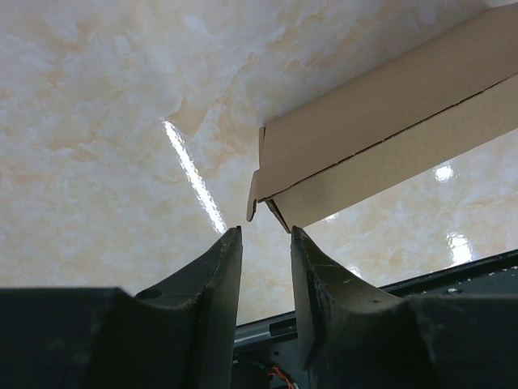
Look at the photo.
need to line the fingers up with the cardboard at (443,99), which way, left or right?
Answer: right
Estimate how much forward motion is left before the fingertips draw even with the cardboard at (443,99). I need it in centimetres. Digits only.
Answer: 5.4
